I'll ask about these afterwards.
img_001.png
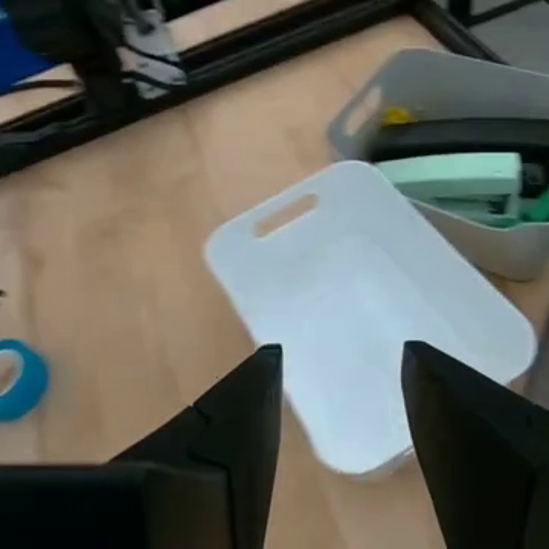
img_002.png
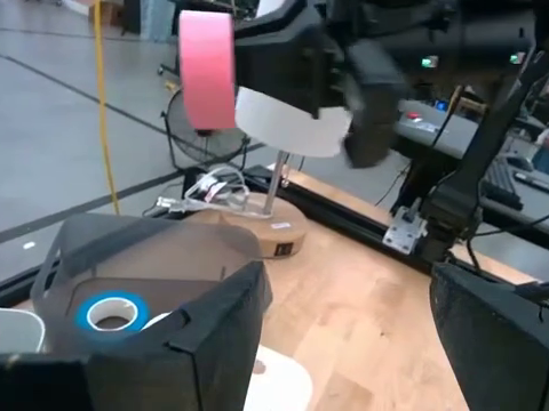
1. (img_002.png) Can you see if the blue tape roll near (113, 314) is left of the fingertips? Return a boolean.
true
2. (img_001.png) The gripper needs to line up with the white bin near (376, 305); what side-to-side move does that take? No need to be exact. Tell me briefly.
5 centimetres right or so.
